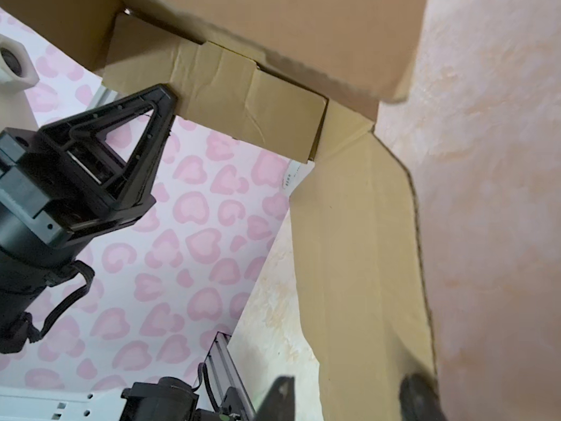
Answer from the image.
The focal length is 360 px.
How far back from the lens is the spot at pixel 297,339? Use a full sentence. -> The distance between the lens and the spot at pixel 297,339 is 49.2 cm.
Which is closer: the spot at pixel 75,93, the spot at pixel 502,57? Use a full sentence. -> The nearer to the camera, of the spot at pixel 75,93 and the spot at pixel 502,57, is the spot at pixel 502,57.
quick q: the spot at pixel 169,300 under 63 cm from the cam? -> no
Camera distance of the spot at pixel 416,35? Use a full sentence. -> The camera's distance to the spot at pixel 416,35 comes out to 6.6 cm.
